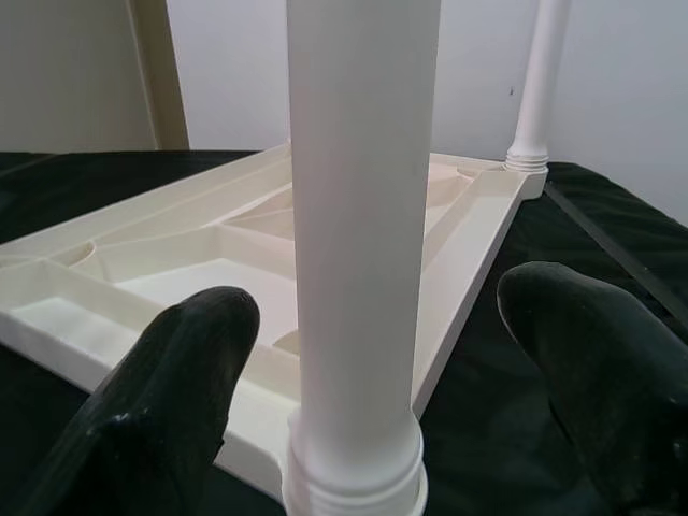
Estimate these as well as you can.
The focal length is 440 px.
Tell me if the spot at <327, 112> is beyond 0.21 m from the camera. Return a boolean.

False

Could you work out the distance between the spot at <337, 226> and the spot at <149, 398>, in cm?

4.8 cm

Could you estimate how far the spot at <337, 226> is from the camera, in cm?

9.2 cm

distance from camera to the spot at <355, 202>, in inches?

3.5 in

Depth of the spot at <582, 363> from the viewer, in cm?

7.1 cm

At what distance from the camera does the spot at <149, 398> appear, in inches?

2.4 in

